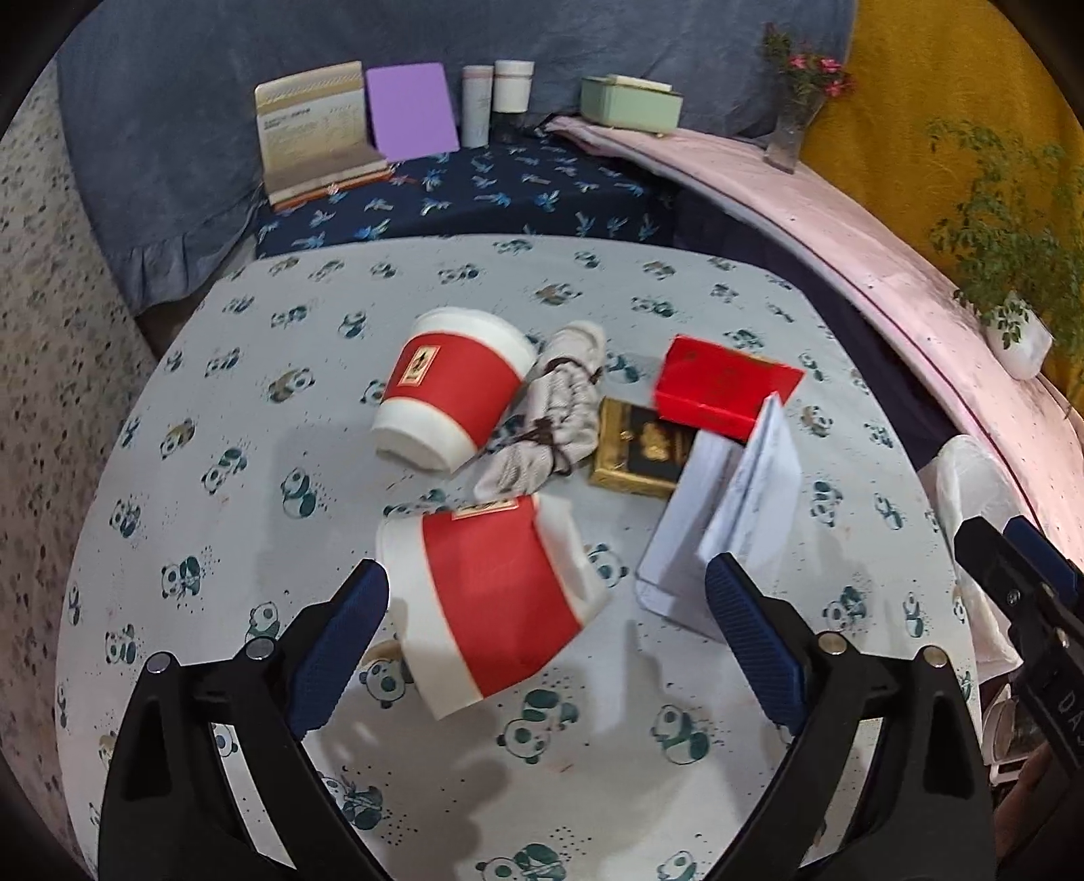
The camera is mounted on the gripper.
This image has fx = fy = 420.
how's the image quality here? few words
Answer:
Well lit, slightly soft, fisheye distortion
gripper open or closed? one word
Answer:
Open
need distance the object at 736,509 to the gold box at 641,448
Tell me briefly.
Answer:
Approximately 7.5 centimetres.
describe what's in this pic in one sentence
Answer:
A black gripper with blue pads is over a panda-print table holding red-and-white paper containers, a tied bundle of grey-white fabric, a gold and black box, a red box and folded white paper, with plants and other items behind.
